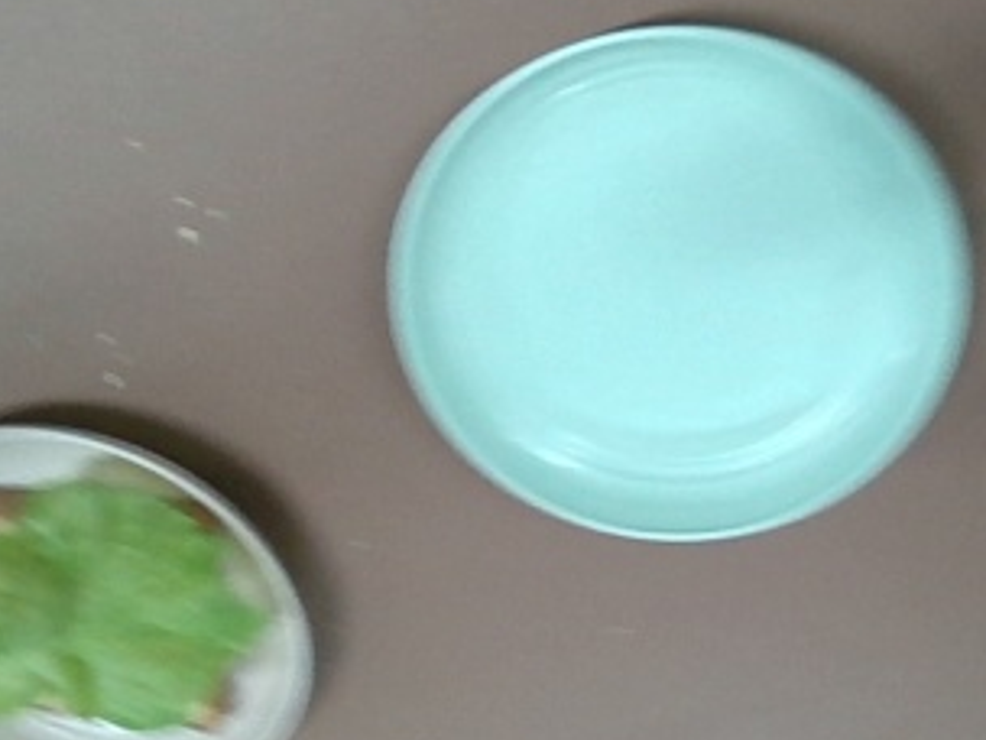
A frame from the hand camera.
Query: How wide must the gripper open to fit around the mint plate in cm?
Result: In reality, the mint plate is 21 centimetres wide.
